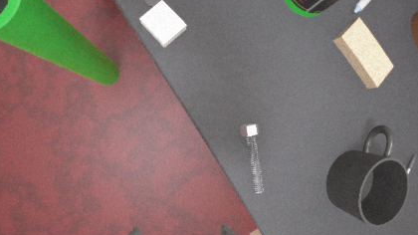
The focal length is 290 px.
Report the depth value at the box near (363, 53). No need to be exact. 34 cm
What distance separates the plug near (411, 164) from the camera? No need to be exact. 37 cm
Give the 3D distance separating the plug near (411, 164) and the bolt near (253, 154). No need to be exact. 26 cm
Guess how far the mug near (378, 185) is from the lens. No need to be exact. 35 cm
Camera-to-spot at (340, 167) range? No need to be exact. 34 cm
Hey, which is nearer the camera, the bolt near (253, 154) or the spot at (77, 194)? The bolt near (253, 154)
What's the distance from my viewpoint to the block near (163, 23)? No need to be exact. 32 cm
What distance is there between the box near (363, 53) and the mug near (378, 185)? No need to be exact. 18 cm
